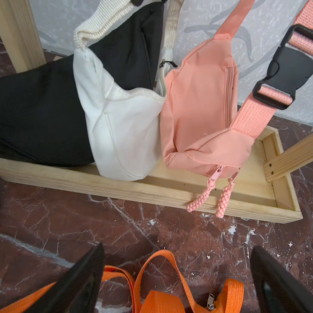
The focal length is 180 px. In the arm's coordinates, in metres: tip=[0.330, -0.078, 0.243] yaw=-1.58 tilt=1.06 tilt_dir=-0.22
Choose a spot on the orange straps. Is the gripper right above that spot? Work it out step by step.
Orange straps: at (138, 286)
Where the gripper would land: (126, 266)
Gap right in the picture ≈ 0.020 m
Gap up in the picture ≈ -0.024 m
Picture right, in the arm's axes = (cos(yaw), sin(yaw)) = (cos(-1.58), sin(-1.58)) = (-0.009, -1.000)
Picture up, in the arm's axes = (-sin(yaw), cos(yaw)) = (1.000, -0.009)
Move = gap right · picture right + gap up · picture up = 0.020 · (-0.009, -1.000) + (-0.024) · (1.000, -0.009) = (-0.024, -0.020) m
New position = tip + move = (0.330, -0.078) + (-0.024, -0.020) = (0.306, -0.098) m
Length of the move = √((-0.024)² + (-0.020)²) = 0.031 m
Lined up (within 0.02 m)? 0.031 ≥ 0.02, so no
